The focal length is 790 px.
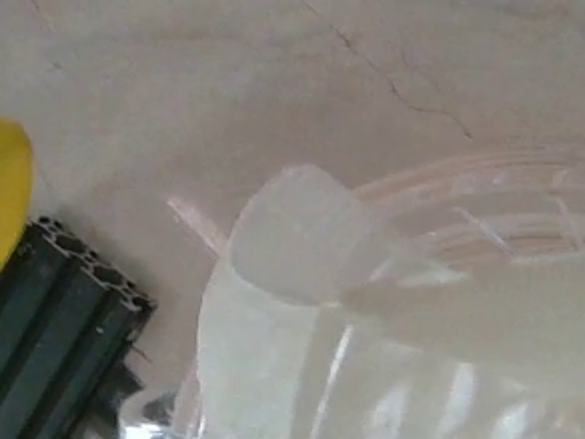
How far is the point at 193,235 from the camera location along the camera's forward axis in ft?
0.969

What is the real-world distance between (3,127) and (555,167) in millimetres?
195

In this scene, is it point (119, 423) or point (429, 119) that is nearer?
point (429, 119)

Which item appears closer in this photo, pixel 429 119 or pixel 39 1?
pixel 429 119

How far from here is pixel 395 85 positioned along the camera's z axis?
265 mm

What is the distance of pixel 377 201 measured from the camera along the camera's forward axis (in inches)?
10.56

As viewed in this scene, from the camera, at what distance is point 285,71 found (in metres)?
0.278

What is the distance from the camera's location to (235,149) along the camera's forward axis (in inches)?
11.30

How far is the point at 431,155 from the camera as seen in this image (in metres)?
0.262

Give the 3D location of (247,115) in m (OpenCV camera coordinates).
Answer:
(-0.016, -0.037, 0.284)

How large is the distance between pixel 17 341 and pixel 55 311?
0.86 inches

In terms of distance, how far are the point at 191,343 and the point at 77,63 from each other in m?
0.117

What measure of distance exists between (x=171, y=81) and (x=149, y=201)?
4.6 cm

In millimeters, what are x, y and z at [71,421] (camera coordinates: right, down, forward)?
(-86, 79, 305)

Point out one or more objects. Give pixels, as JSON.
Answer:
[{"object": "white coffee filter", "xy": [555, 371]}]

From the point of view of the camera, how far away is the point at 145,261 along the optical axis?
11.95 inches

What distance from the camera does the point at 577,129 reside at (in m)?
0.245

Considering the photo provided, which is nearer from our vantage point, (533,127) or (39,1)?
(533,127)
